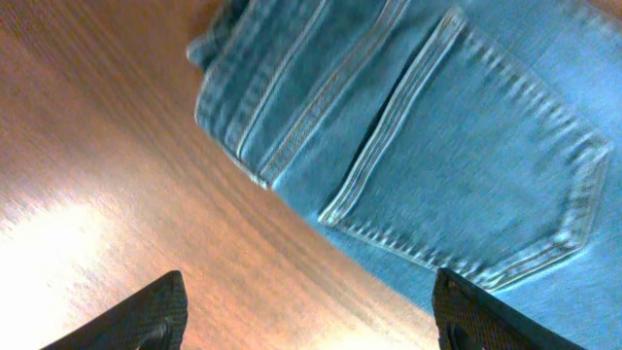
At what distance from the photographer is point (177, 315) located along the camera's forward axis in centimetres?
9.0

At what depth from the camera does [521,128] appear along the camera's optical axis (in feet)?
0.69

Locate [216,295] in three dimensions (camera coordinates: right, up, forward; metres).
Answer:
(-0.079, -0.097, 0.257)

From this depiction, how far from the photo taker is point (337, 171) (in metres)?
0.21

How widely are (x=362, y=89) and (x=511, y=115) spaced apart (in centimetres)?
10.2

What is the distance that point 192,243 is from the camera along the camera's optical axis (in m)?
0.25

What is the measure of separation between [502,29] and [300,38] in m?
0.13

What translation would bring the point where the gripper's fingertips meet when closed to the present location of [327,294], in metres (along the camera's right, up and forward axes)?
(0.013, -0.061, 0.159)

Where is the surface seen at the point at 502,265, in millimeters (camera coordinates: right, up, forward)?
(136, -64, 224)

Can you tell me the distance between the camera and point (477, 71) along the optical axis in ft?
0.67

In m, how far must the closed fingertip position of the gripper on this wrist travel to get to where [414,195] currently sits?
0.14

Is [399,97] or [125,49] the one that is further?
[125,49]

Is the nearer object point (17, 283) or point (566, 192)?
point (566, 192)

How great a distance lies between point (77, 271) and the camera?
0.854ft

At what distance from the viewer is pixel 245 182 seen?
0.25 meters

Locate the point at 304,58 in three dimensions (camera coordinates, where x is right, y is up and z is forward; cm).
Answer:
(-0.5, 7.4, 19.9)

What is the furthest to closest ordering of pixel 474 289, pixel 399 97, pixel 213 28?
pixel 213 28, pixel 399 97, pixel 474 289

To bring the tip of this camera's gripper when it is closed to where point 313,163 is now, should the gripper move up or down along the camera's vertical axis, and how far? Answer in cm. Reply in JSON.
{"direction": "up", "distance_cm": 4.2}

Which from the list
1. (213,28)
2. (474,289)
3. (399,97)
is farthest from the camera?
(213,28)

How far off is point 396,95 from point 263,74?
8.5 centimetres

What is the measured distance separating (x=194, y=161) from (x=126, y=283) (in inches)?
4.65

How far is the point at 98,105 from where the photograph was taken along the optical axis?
24.7 cm

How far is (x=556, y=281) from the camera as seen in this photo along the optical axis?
0.23m

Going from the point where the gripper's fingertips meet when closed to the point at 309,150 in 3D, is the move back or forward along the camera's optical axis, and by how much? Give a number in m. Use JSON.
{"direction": "forward", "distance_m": 0.108}

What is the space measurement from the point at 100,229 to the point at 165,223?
5.6cm

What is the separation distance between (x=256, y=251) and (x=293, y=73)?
0.460 feet
